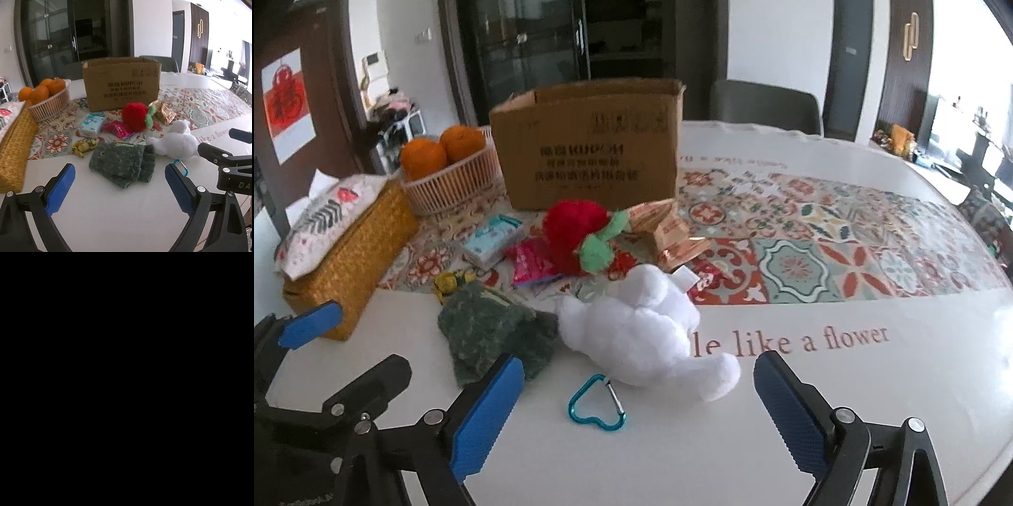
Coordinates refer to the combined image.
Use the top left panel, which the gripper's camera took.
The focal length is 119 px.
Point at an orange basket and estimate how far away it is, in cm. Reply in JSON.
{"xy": [50, 103], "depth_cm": 34.4}
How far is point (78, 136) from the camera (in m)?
0.310
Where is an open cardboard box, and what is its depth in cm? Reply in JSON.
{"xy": [121, 85], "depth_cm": 33.1}
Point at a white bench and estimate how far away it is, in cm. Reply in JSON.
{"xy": [111, 213], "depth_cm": 17.0}
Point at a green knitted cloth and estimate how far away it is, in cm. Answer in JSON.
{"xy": [123, 165], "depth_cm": 20.8}
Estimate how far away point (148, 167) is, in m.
0.216
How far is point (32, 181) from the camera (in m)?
0.205
